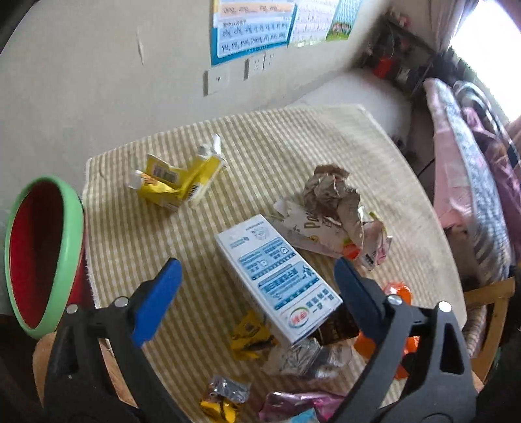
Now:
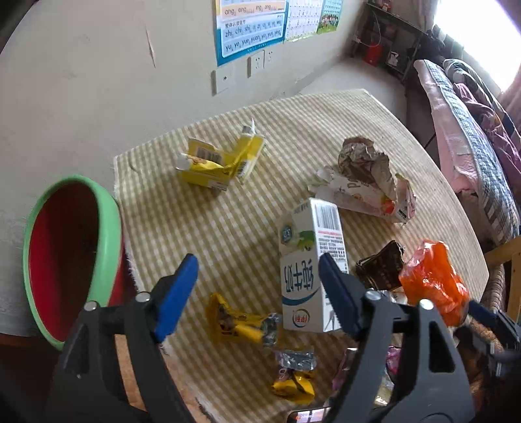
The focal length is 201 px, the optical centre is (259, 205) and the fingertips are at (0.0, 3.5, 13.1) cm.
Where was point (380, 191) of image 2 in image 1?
[344, 233]
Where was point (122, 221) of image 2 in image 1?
[85, 227]
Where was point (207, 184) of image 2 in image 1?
[160, 203]
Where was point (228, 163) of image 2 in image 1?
[177, 186]
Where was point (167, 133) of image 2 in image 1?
[138, 141]
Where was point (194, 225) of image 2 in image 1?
[145, 242]
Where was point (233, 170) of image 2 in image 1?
[184, 194]
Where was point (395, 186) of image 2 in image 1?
[362, 231]
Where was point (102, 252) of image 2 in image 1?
[63, 252]
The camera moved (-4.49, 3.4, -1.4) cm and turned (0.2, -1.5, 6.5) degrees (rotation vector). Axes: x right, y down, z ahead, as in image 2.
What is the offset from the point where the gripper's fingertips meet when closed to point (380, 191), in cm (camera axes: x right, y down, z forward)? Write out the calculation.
Same point in image 1: (344, 233)
Lens distortion: too large to triangulate
Estimated depth ≈ 19.6 cm
Right of the camera ≈ 13.6 cm
Down from the camera ≈ -1.5 cm
Offset = (right, down, depth) − fingertips = (13.6, -1.5, 19.6) − (0.0, 3.5, 13.1) = (13.6, -5.0, 6.5) cm
Would the fingertips close on that exact spot? no
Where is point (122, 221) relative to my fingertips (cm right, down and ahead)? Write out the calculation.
Same point in image 1: (85, 227)
Lens distortion: too large to triangulate
Estimated depth ≈ 20.1 cm
Right of the camera ≈ -16.4 cm
Down from the camera ≈ 2.0 cm
Offset = (right, down, depth) − fingertips = (-16.4, 2.0, 20.1) − (0.0, 3.5, 13.1) = (-16.4, -1.5, 7.0) cm
Would the fingertips close on that exact spot? no
